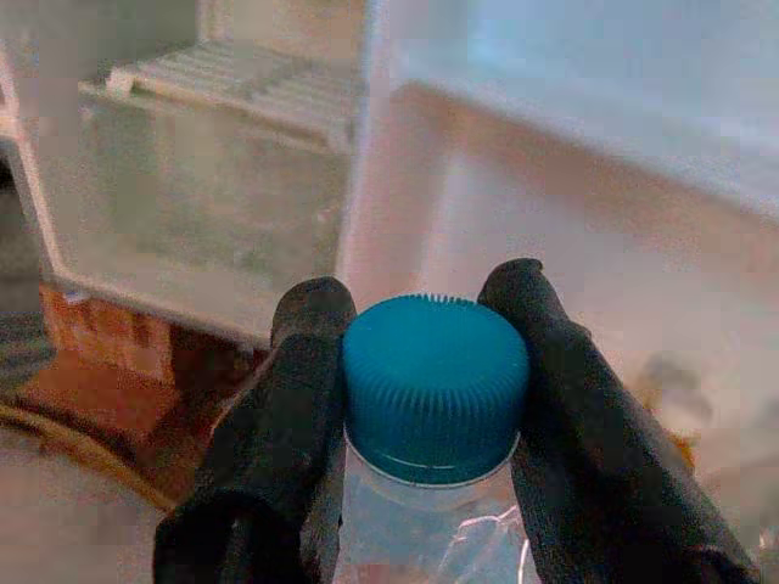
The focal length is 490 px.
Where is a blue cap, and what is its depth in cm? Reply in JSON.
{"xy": [433, 364], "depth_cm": 7.2}
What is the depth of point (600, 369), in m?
0.069
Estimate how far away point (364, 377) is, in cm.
7.1
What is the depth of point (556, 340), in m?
0.075
